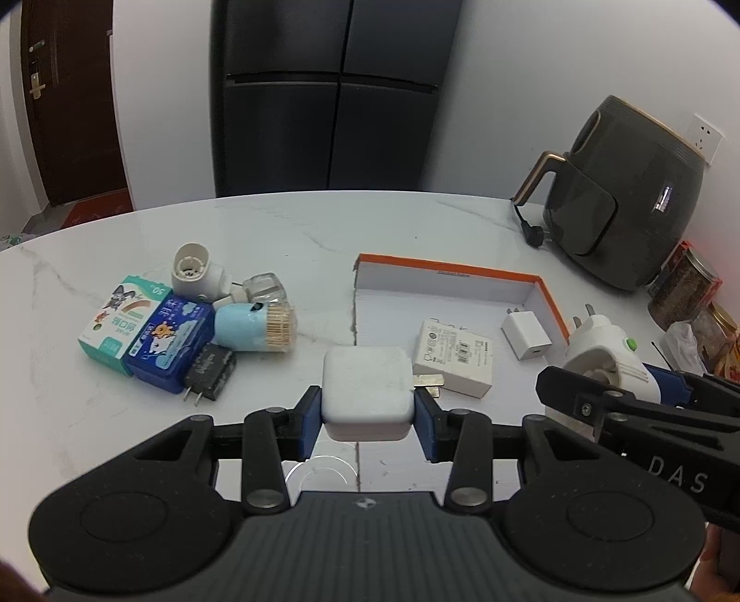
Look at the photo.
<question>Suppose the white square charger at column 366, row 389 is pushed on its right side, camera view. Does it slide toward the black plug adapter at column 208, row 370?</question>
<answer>yes</answer>
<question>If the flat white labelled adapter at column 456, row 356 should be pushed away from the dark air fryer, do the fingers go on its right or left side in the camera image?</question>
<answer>right</answer>
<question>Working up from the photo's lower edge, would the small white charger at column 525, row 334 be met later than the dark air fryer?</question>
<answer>no</answer>
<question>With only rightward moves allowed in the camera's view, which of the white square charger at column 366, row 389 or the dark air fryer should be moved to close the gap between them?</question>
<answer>the white square charger</answer>
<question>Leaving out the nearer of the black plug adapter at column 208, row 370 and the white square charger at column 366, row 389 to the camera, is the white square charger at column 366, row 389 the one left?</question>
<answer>no</answer>
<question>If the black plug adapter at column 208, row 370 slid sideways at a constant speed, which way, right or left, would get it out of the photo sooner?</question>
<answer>left</answer>
